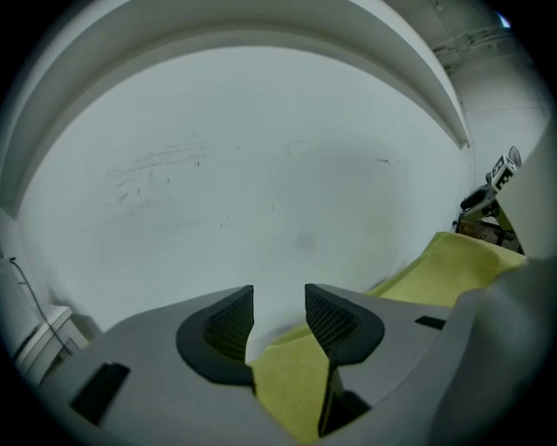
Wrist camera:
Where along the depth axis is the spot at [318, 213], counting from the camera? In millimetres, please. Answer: approximately 294 millimetres
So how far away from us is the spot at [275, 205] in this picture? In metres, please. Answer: approximately 0.264 metres
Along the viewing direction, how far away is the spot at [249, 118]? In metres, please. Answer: approximately 0.216 metres
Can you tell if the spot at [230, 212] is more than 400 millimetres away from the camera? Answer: no
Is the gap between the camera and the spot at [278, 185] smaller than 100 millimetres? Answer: no
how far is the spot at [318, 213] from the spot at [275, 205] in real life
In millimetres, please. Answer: approximately 104 millimetres
